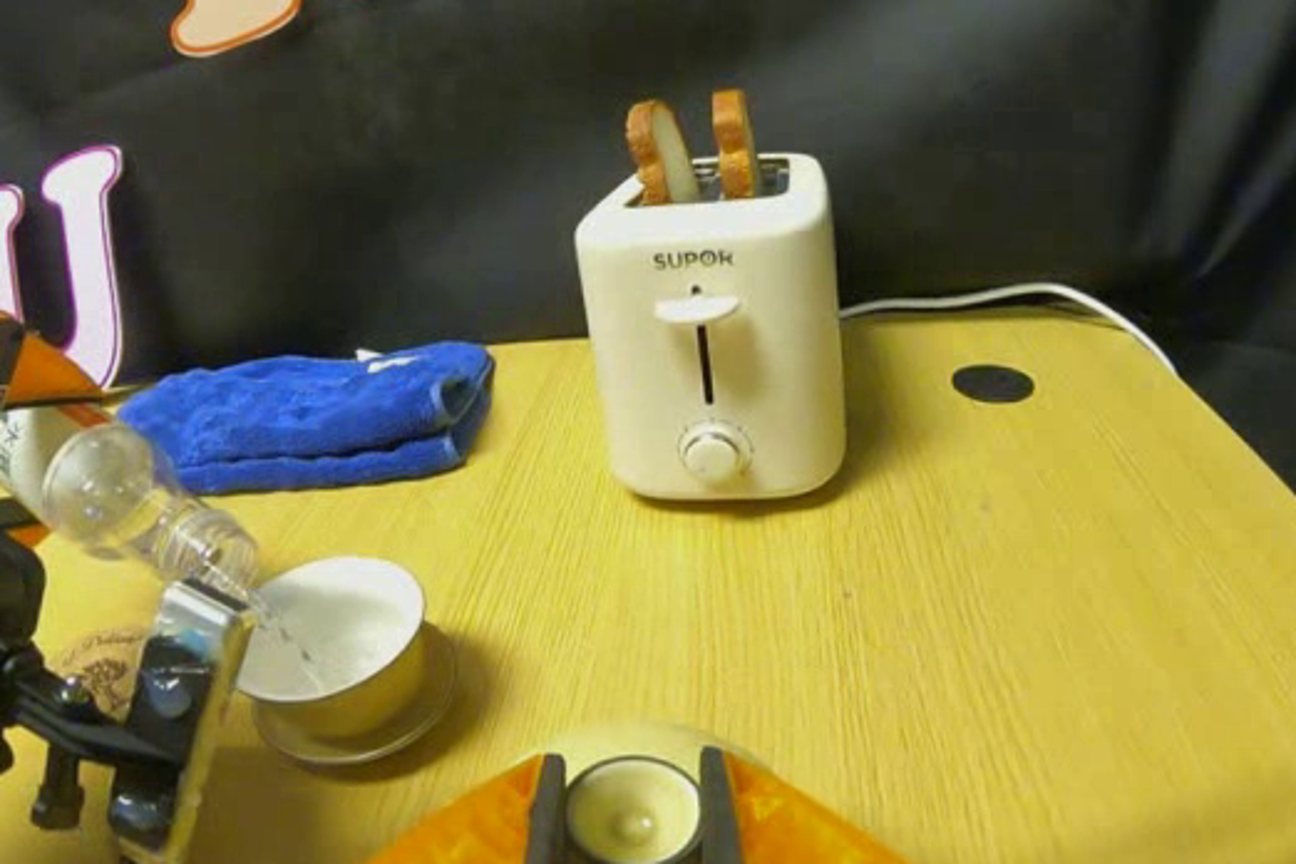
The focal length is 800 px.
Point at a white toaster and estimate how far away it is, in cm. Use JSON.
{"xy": [706, 276], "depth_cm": 34.6}
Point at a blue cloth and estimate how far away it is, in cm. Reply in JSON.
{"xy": [266, 425], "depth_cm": 52.9}
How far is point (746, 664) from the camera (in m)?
0.309
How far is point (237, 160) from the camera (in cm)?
60.9
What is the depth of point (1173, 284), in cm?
51.4
